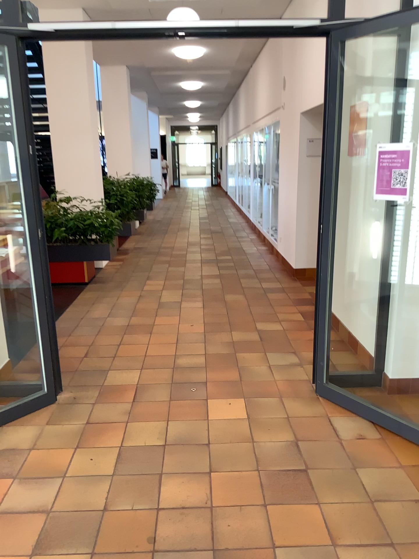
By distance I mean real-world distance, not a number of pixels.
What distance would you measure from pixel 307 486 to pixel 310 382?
1.08m

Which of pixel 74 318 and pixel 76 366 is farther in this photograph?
pixel 74 318

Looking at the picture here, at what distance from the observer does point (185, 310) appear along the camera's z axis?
484cm

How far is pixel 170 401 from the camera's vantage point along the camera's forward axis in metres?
3.10

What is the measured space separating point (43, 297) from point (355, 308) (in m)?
2.53

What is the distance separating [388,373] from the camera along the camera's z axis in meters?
3.24

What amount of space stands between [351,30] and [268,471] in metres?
2.45

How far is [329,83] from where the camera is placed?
281cm

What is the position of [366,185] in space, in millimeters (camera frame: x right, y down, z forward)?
(1288, -715, 3787)

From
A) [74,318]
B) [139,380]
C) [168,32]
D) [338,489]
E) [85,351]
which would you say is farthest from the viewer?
[74,318]

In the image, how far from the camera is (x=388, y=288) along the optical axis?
3059 millimetres

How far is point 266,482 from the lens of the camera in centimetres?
232

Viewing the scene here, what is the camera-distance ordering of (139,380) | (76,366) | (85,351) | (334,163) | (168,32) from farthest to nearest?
(85,351)
(76,366)
(139,380)
(334,163)
(168,32)

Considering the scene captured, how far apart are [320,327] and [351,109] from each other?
184cm

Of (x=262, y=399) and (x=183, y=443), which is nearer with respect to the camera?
(x=183, y=443)

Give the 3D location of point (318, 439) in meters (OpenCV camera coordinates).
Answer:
(0.63, 0.95, 2.67)

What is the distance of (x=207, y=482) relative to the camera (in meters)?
2.32

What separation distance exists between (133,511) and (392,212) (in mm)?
2231

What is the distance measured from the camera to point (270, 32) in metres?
2.76

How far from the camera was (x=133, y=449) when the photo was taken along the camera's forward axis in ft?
8.53

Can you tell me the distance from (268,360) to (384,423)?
113 centimetres

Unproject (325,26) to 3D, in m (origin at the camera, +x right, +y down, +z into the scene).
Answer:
(0.68, -1.44, 2.70)

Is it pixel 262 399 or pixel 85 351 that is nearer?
pixel 262 399
